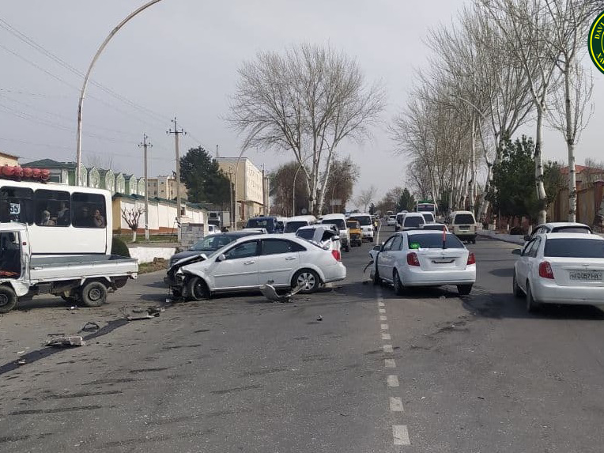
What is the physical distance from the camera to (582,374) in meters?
7.73

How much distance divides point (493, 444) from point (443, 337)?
4.98 metres

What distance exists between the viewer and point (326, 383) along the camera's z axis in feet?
23.8

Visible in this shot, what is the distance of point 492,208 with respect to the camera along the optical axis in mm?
51799

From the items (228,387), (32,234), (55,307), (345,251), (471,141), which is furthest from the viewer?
(471,141)

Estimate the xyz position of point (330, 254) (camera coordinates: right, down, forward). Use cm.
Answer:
(71, 68, 1659)

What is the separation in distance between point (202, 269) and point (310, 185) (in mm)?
46721

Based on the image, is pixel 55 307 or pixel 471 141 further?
pixel 471 141

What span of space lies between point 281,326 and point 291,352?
2.45 m

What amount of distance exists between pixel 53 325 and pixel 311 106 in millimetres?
46562

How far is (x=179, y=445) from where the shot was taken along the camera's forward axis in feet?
17.3

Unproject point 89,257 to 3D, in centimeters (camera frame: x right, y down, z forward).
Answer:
(-501, 73, 1593)

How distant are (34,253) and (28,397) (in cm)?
1355

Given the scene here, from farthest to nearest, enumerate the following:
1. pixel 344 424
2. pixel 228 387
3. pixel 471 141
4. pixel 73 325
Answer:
1. pixel 471 141
2. pixel 73 325
3. pixel 228 387
4. pixel 344 424

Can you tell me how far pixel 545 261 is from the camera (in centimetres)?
1201

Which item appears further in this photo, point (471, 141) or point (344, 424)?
point (471, 141)

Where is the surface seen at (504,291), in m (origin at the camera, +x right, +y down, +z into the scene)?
(4.92, 1.57, 16.40)

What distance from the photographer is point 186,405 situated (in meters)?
6.50

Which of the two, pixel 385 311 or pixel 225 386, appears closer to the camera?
pixel 225 386

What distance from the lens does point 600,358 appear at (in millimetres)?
8590

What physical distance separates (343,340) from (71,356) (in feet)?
12.7

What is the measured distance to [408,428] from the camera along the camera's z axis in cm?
567

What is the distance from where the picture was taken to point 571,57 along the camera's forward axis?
30.5 m
